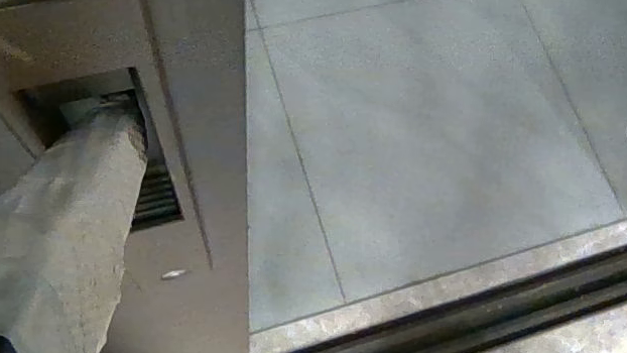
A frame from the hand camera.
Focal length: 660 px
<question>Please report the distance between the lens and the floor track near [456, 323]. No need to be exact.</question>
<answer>4 ft</answer>
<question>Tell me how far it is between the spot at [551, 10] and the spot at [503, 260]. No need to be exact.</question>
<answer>2 ft</answer>
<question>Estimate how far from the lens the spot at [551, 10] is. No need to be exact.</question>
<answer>5 ft</answer>
